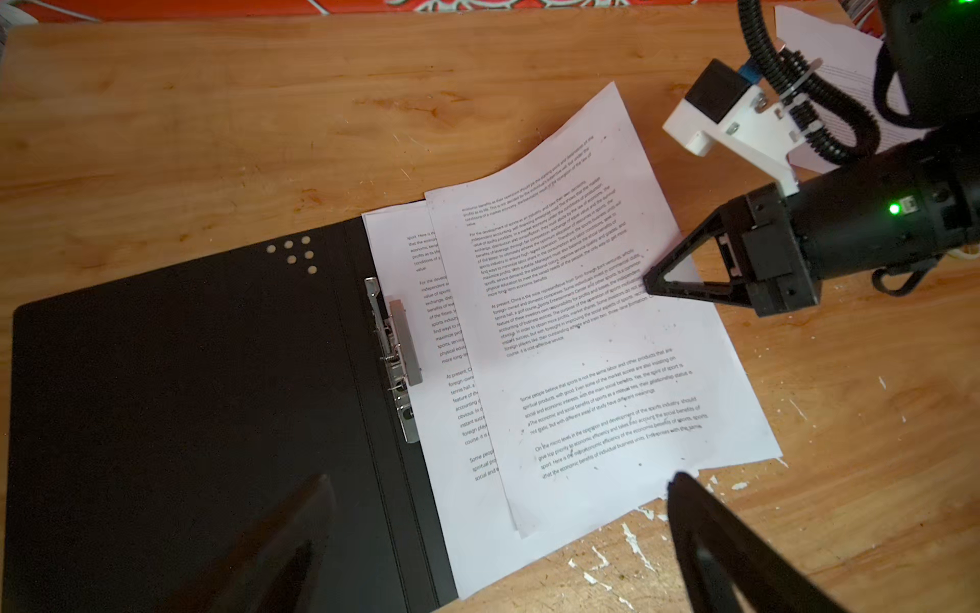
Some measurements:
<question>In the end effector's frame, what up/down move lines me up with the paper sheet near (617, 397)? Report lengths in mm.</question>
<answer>down by 122 mm</answer>
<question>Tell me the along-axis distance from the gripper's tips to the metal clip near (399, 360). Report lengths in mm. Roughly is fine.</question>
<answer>173 mm</answer>
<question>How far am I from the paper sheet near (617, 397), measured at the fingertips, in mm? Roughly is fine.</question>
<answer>237 mm</answer>
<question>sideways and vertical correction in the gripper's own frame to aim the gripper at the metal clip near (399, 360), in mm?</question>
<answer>left by 76 mm and down by 85 mm</answer>
